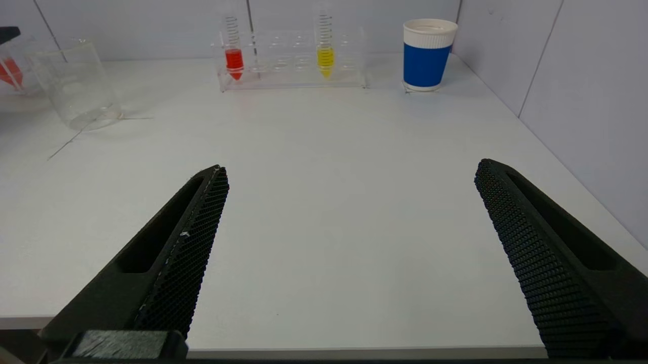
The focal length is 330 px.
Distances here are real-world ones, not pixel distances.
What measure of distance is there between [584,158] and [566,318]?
0.335m

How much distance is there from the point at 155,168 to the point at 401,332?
314 millimetres

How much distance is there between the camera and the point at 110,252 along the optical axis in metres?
0.280

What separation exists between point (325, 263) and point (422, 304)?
7.9 cm

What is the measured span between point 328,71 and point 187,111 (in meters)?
0.227

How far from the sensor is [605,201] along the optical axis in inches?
12.10

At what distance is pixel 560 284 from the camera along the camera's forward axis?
0.078 meters

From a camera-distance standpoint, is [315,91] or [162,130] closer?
[162,130]

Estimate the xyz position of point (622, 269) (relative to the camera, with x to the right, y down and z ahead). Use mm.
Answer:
(67, 19, 75)

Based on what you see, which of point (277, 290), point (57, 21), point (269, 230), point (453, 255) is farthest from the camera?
point (57, 21)

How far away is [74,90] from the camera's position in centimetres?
41.5

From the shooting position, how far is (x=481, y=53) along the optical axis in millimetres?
544

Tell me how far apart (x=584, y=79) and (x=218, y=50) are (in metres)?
0.487

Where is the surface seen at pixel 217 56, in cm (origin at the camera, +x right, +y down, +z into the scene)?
(-17.4, -20.8, 52.7)

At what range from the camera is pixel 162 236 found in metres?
0.092

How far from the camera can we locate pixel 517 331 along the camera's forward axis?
0.710 ft

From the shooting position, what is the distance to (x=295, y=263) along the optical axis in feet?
0.873

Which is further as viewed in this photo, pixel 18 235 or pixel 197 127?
pixel 197 127

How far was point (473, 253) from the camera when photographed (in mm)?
269

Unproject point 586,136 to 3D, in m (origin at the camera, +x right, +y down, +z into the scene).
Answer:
(0.261, -0.050, 0.328)

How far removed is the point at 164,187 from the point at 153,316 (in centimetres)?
30.7

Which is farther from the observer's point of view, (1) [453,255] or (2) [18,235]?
(2) [18,235]

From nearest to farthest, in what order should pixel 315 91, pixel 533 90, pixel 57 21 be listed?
pixel 533 90
pixel 315 91
pixel 57 21
